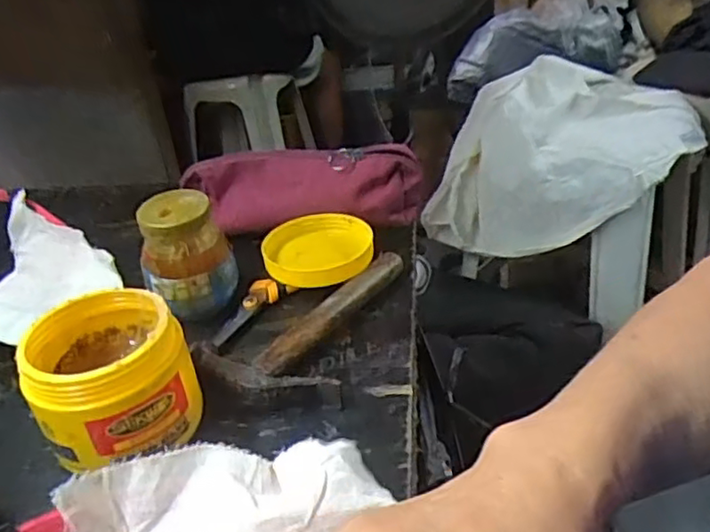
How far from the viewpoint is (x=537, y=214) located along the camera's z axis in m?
1.093

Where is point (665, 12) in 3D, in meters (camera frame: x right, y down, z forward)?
(0.763, -0.621, 1.616)

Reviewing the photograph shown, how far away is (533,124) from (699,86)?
427mm

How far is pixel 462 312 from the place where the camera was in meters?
1.131

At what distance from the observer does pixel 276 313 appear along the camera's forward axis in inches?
20.91

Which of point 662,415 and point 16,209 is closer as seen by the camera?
point 662,415

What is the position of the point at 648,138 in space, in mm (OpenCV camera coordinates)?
(473, -206, 1062)

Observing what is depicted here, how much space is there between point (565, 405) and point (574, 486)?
55 millimetres

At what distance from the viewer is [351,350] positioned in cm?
48.5

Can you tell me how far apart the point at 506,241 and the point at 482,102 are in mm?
263

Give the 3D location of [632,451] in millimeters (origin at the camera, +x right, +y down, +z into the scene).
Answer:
(112, 75, 267)

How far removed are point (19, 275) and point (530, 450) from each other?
497mm

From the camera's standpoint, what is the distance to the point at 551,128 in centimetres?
105.1

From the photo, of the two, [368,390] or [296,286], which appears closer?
[368,390]

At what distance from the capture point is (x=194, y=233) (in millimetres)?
498

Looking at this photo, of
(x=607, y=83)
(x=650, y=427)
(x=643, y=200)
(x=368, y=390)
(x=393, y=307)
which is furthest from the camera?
(x=607, y=83)

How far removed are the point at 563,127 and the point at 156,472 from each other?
3.035 feet

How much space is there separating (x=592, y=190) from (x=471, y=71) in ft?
1.882

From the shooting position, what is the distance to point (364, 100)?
7.499 ft

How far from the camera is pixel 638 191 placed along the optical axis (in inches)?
41.30

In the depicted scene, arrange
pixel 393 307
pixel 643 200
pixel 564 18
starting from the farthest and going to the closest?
pixel 564 18 > pixel 643 200 > pixel 393 307

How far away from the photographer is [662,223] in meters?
1.200

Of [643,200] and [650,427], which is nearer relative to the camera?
[650,427]
